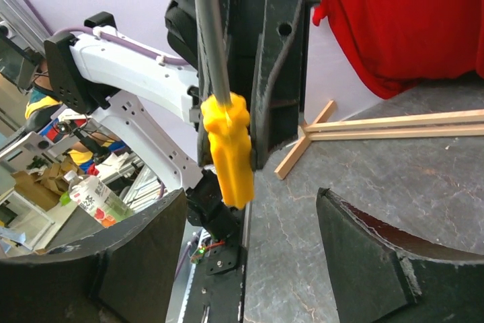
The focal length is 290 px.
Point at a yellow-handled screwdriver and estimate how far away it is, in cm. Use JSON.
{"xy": [224, 108], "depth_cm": 10.0}
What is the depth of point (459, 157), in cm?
44.3
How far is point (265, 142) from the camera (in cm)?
12.4
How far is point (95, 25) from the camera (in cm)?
37.2
